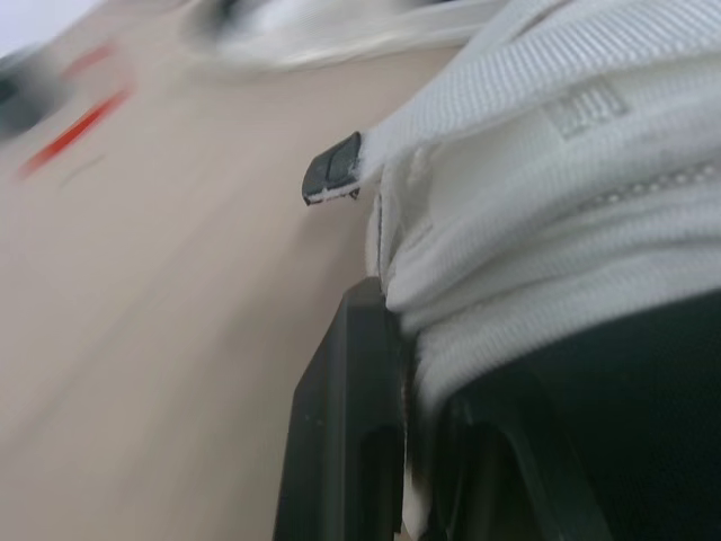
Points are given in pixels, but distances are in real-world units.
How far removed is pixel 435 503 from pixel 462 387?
0.02m

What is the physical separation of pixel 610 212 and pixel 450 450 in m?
0.04

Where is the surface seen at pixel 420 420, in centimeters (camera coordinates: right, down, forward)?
(0.8, 2.1, 6.3)

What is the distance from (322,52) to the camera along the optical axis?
9.58 inches

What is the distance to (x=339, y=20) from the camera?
0.23 metres

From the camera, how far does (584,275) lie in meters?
0.06

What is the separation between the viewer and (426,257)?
6.5cm

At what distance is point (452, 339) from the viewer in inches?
2.44

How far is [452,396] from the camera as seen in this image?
0.188 ft

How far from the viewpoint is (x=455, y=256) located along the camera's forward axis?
60 millimetres

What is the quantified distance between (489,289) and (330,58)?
0.729 ft

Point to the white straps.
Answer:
(540,192)

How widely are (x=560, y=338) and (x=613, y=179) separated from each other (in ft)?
0.07

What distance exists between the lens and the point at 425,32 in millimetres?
224

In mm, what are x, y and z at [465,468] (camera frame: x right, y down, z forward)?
(13, 26, 58)
